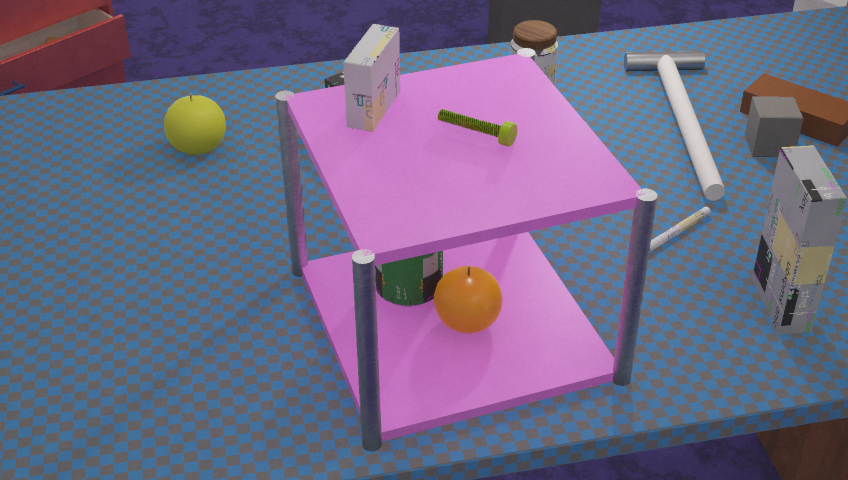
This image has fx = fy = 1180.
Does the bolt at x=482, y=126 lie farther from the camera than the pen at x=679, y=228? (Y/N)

N.

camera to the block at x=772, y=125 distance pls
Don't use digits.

One hundred forty-eight centimetres.

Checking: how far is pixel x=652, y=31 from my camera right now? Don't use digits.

One hundred seventy-seven centimetres.

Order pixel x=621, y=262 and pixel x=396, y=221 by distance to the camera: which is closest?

Pixel x=396, y=221.

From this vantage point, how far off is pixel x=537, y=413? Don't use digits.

One hundred sixteen centimetres.

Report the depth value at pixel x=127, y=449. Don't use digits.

One hundred twelve centimetres.

